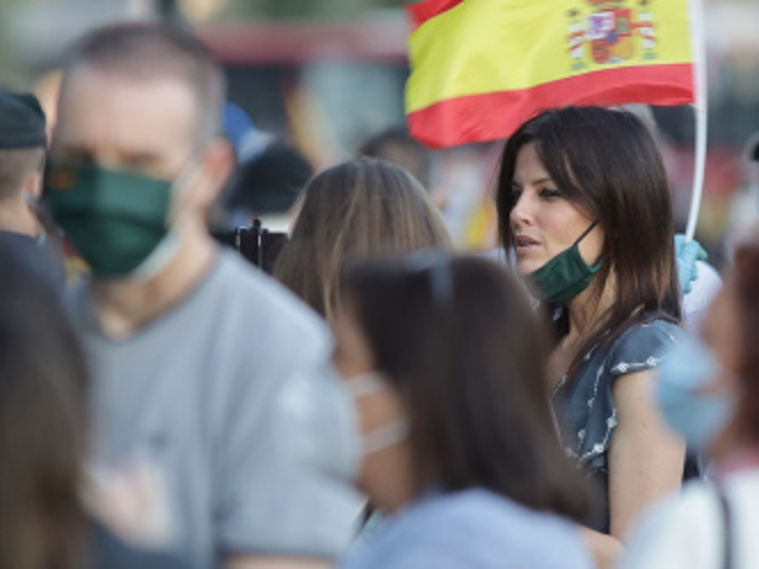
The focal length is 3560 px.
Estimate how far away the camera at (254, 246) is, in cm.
1056.2
